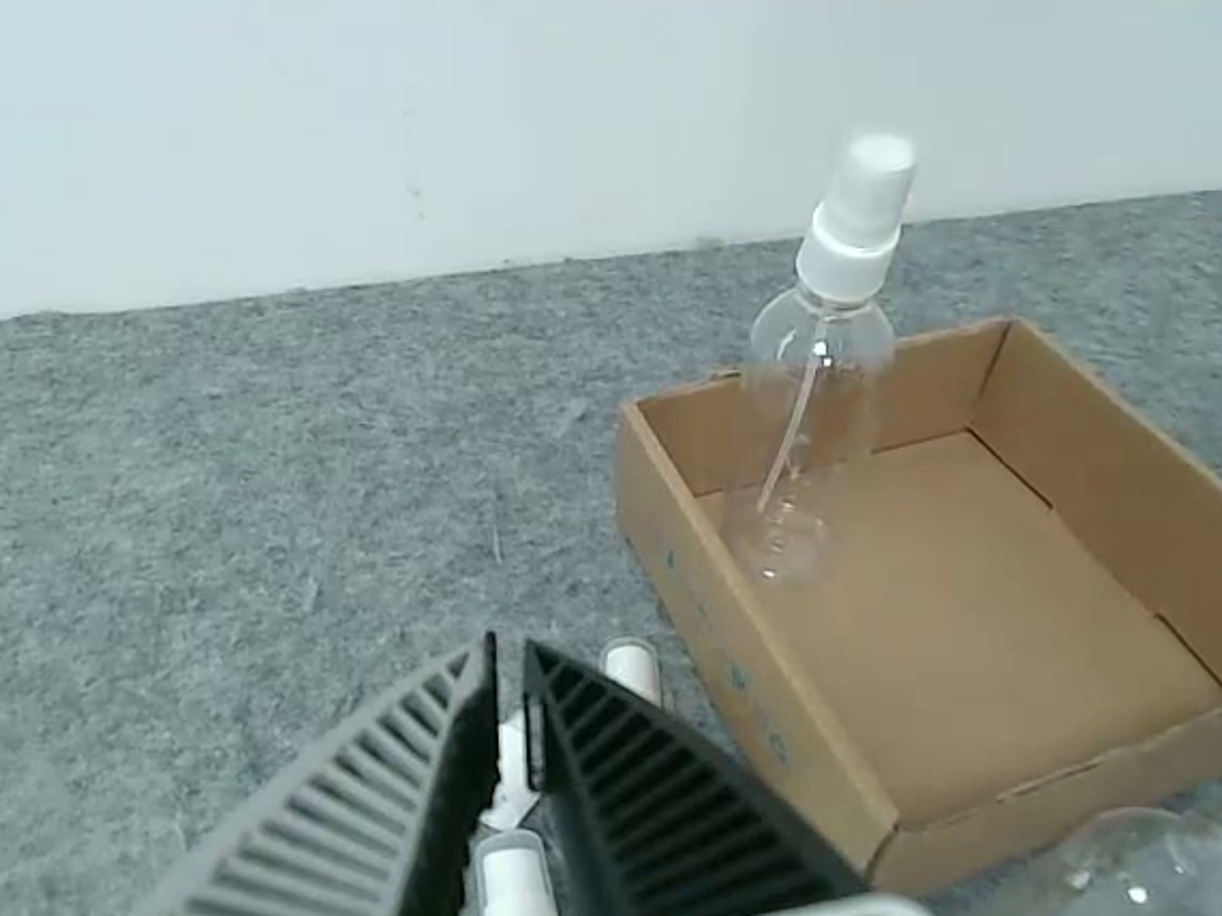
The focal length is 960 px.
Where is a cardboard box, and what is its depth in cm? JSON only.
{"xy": [745, 619], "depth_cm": 24.2}
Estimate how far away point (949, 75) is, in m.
0.438
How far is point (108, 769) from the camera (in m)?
0.258
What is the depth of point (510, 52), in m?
0.380
